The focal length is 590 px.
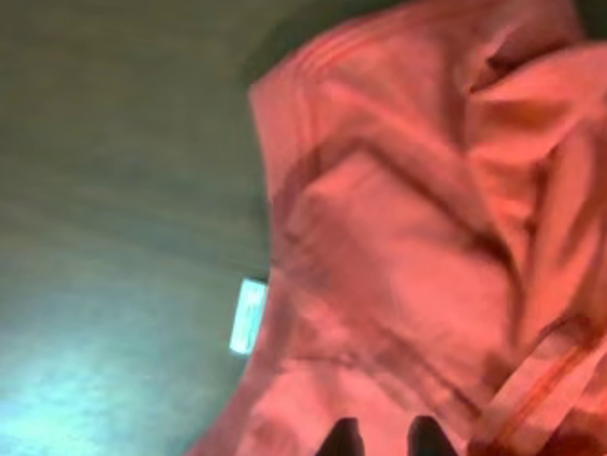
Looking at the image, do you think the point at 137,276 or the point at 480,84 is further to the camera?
the point at 137,276

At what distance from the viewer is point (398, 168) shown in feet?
0.77

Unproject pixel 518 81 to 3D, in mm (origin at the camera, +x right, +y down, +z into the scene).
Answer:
(77, -53, 204)

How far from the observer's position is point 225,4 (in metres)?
0.25

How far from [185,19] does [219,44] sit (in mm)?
18

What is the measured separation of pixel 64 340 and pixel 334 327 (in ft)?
0.44

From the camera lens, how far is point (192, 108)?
0.853 feet

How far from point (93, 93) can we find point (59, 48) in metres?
0.02

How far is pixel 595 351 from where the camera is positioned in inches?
7.84

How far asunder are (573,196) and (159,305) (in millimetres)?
185

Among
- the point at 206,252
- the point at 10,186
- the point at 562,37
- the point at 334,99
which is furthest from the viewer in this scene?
the point at 10,186

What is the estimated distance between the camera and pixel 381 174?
0.773 feet

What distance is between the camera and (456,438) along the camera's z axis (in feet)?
0.79

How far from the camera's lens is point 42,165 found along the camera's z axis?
283 mm

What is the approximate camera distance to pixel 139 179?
0.27 metres

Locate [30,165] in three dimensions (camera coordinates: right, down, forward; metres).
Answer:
(-0.120, -0.028, 0.285)

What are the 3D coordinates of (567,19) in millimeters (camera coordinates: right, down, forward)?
(98, -78, 208)

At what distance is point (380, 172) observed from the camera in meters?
0.24

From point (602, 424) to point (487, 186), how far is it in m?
0.10

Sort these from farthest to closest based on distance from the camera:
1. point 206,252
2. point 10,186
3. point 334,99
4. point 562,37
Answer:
point 10,186 → point 206,252 → point 334,99 → point 562,37

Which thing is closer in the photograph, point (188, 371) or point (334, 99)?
point (334, 99)

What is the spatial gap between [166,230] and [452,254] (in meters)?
0.13

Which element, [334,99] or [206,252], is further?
[206,252]
